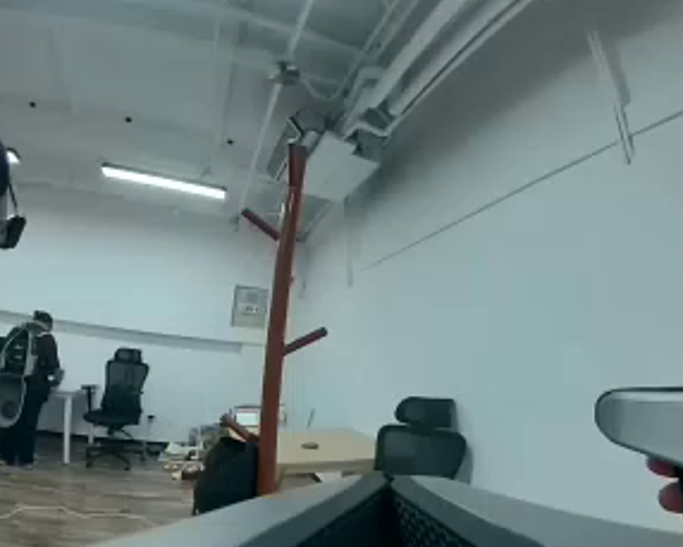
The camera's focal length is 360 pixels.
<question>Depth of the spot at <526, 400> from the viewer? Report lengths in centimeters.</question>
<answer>131.9 centimeters.</answer>
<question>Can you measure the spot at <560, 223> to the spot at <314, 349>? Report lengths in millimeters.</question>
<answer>3181 millimeters.</answer>
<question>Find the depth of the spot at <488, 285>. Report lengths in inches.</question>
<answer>66.2 inches.</answer>
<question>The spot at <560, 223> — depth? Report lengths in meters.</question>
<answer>1.333 meters.</answer>
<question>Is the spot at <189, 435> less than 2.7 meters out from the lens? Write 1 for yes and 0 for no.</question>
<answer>0</answer>
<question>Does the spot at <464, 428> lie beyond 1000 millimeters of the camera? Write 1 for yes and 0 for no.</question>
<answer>1</answer>
